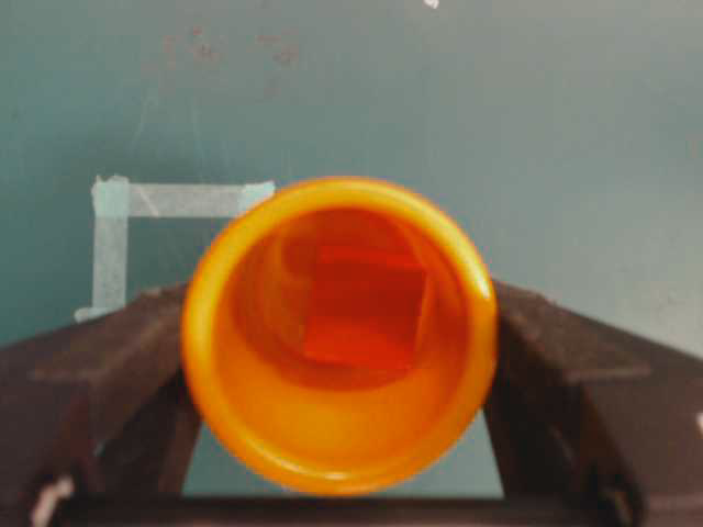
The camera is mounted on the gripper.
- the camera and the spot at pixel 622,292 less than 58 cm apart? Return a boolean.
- True
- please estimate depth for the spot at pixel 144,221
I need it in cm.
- The camera is 25.4 cm from the spot at pixel 144,221.
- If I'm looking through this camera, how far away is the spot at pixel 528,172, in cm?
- The spot at pixel 528,172 sits about 25.4 cm away.
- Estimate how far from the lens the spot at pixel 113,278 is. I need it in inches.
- 10.0 in or so.
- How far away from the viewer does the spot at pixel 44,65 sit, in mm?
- It's about 252 mm away.
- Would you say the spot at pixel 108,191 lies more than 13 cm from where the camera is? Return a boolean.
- True
